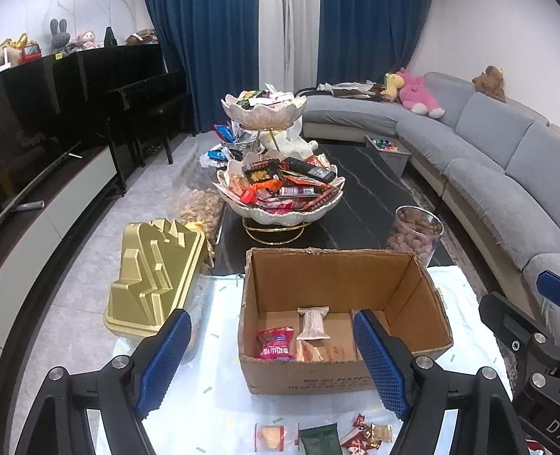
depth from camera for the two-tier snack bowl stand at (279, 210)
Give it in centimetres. approx. 49.1 centimetres
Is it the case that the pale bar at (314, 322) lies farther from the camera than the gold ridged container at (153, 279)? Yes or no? yes
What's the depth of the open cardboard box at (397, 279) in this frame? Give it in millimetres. approx. 340 millimetres
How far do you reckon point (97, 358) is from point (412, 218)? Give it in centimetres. approx. 108.1 centimetres
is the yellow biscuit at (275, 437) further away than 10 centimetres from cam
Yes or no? yes
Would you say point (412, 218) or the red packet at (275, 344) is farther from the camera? point (412, 218)
